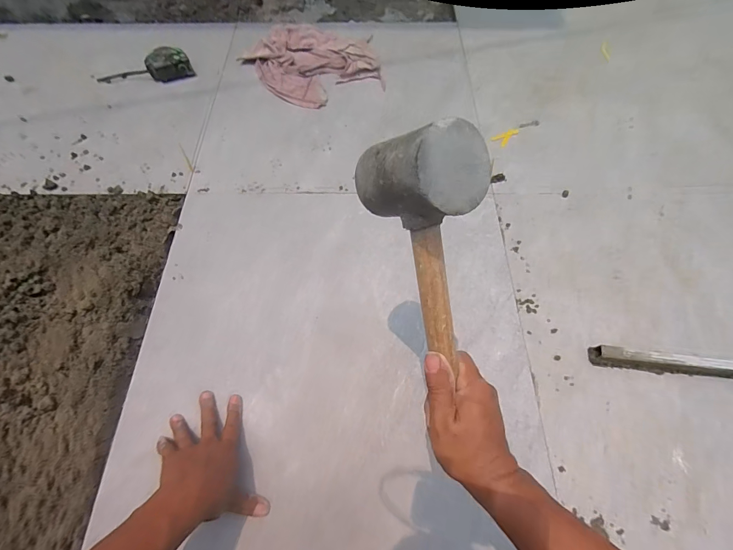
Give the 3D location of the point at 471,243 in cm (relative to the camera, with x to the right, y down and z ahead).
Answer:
(18.5, -5.5, 64.5)

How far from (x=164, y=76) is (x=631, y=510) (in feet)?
3.833

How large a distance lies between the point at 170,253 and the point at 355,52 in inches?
25.17

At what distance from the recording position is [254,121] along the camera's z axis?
2.584 feet

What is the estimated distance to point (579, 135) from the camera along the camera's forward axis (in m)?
0.755

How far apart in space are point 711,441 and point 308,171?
2.505 feet

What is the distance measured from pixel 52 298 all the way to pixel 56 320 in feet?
0.126

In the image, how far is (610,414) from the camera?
0.512m

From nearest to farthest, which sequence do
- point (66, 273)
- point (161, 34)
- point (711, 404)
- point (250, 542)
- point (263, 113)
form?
point (250, 542)
point (711, 404)
point (66, 273)
point (263, 113)
point (161, 34)

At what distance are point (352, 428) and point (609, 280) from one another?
478 millimetres

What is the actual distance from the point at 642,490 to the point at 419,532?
0.292 metres

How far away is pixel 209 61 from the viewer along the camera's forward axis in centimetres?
87.8

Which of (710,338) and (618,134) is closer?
(710,338)

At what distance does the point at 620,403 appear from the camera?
0.520 m

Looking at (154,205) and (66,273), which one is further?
(154,205)

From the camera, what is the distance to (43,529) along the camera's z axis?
455mm

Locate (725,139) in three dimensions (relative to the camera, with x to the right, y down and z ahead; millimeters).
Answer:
(726, -274, 741)

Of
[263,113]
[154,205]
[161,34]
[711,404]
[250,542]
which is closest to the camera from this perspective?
[250,542]

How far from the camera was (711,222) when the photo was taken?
64.8cm

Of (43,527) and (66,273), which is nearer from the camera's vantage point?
(43,527)

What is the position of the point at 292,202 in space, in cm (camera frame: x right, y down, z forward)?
(-14.1, -13.7, 69.3)

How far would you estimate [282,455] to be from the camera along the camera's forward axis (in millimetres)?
492

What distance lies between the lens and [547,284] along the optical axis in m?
0.611
